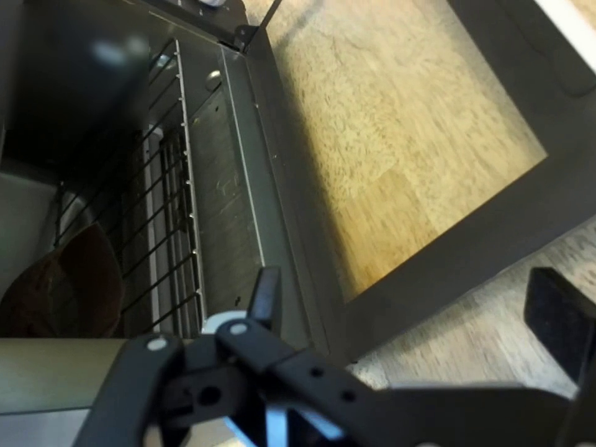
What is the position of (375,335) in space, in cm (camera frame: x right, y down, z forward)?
(3.7, 5.3, 21.4)

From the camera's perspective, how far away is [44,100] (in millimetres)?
382

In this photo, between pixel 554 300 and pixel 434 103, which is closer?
pixel 554 300

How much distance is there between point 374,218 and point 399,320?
87 millimetres

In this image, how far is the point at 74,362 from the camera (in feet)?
0.588

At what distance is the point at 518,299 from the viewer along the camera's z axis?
207 mm

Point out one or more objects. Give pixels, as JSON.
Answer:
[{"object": "wire rack", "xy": [190, 187]}]

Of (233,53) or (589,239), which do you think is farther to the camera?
(233,53)

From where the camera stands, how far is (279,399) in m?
0.092

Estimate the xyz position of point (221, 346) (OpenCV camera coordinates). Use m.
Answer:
(-0.019, 0.030, 0.112)

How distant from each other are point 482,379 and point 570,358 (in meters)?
0.090

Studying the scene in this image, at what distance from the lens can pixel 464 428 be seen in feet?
0.268

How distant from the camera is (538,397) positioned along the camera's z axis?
91mm

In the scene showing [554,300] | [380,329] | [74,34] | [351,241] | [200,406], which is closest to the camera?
[200,406]

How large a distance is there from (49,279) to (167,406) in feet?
0.687

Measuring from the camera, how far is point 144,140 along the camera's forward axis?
1.329 feet

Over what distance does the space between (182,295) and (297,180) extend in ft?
0.356

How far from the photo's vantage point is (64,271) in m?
0.288
